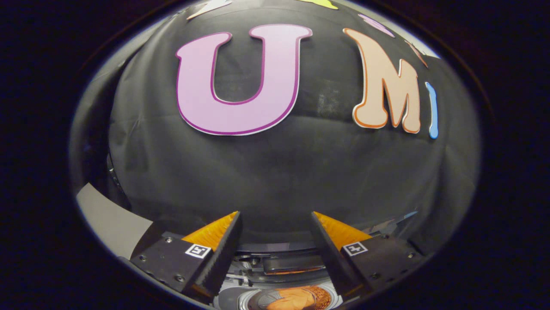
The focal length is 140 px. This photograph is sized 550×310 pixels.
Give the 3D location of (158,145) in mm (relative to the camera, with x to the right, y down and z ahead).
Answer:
(-333, -49, 282)

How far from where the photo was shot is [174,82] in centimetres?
22.1

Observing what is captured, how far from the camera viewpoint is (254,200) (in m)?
0.34

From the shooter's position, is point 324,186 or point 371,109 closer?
point 371,109

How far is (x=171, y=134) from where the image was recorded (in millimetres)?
274

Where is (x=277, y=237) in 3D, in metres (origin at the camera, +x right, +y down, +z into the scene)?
(-0.006, 0.291, 0.400)

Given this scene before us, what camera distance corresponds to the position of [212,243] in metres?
0.08

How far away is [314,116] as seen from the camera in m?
0.26

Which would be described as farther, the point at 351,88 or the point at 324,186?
the point at 324,186

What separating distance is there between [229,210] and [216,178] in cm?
11.5

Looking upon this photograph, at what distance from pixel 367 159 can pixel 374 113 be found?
123 millimetres

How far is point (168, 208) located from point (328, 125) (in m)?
0.58

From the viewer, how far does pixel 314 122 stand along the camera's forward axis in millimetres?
260

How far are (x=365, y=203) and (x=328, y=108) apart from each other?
13.10 inches

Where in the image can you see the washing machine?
(257, 297)

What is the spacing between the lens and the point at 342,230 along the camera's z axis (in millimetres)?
99

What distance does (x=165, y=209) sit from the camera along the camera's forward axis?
1.211 ft
